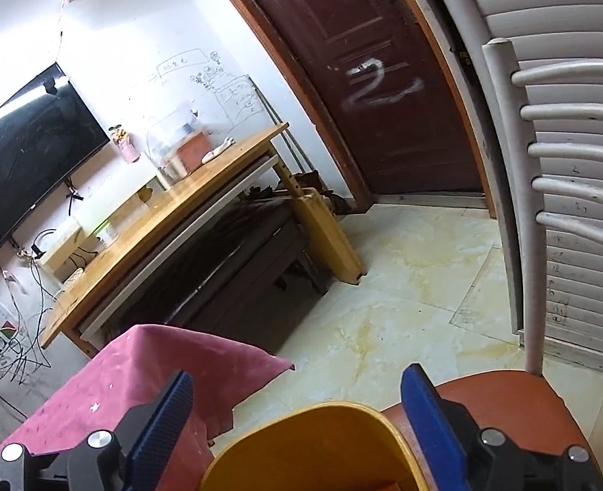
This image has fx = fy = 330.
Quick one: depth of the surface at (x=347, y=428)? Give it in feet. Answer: 0.9
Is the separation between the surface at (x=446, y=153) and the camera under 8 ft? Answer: Yes.
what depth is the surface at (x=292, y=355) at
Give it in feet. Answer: 4.2
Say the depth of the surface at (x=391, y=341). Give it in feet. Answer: 3.6
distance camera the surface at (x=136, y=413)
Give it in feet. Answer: 0.3
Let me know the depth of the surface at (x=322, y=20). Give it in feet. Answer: 4.3
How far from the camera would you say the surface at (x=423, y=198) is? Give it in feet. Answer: 5.4
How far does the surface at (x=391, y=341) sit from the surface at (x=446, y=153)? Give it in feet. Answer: 3.0
